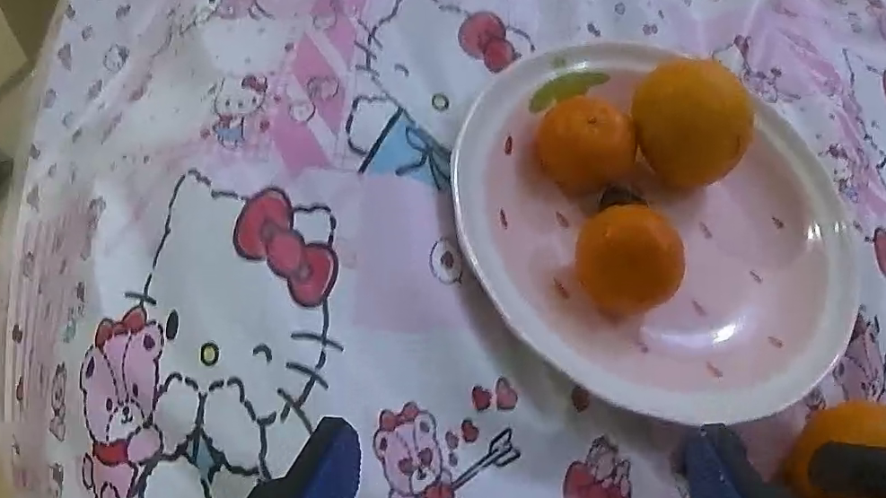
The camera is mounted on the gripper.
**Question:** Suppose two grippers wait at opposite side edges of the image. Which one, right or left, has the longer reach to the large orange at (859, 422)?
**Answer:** left

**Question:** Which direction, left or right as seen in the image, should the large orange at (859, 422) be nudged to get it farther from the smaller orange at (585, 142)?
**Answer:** right

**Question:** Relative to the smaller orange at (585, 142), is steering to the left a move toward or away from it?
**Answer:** away from

